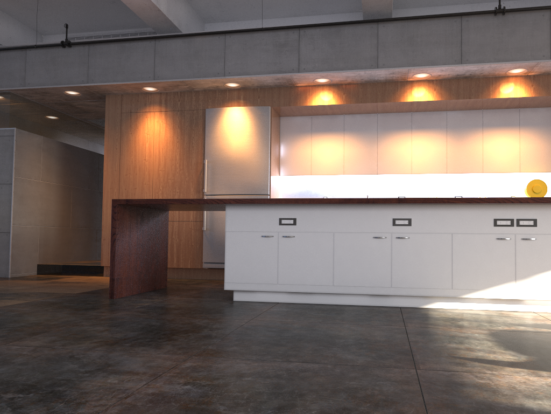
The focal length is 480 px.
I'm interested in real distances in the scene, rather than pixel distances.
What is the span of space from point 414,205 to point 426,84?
2.76 meters

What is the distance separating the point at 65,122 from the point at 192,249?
358cm

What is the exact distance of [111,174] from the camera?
7088mm

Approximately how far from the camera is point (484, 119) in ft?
22.0

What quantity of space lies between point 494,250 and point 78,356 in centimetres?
329

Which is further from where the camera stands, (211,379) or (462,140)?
(462,140)

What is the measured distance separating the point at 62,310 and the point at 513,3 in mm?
6824

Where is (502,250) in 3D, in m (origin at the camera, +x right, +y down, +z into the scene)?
(1.77, 0.29, 4.07)

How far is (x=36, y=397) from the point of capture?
5.80 feet

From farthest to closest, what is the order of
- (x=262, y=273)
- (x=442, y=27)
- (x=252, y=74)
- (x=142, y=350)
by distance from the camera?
(x=252, y=74)
(x=442, y=27)
(x=262, y=273)
(x=142, y=350)

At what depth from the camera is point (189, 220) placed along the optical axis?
6835 mm

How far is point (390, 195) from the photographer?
7112 mm

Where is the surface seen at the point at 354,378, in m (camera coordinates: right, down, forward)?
(0.26, 0.69, 2.06)

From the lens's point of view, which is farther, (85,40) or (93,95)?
(93,95)

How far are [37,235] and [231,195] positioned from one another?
3.18m

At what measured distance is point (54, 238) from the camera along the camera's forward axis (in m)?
7.68

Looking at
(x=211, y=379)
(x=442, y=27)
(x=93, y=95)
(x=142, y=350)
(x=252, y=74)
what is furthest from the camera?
(x=93, y=95)

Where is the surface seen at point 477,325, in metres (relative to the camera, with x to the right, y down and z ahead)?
(1.29, 0.76, 3.38)

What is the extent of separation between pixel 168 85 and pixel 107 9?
65.1 inches

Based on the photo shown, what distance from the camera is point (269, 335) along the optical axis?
2942 mm

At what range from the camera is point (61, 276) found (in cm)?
699

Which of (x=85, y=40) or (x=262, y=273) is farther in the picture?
(x=85, y=40)

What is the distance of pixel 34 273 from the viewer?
7.24 meters
